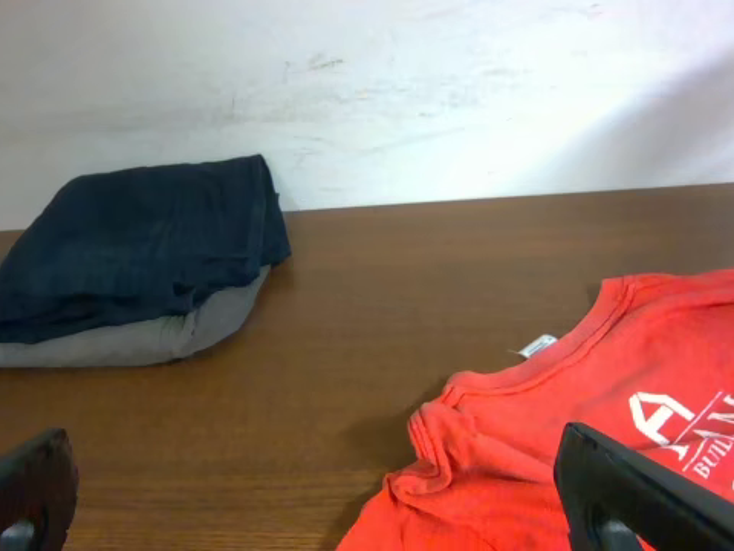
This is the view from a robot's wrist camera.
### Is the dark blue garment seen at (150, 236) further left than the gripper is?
Yep.

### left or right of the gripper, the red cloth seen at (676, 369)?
Right.

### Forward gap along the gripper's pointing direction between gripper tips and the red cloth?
0.199 m.

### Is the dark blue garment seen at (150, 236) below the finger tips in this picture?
Nope.

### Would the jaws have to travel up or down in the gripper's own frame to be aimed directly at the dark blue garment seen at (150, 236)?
Down.

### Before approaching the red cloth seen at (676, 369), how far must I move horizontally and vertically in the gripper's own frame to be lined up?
Right: 0.240 m, then down: 0.129 m.

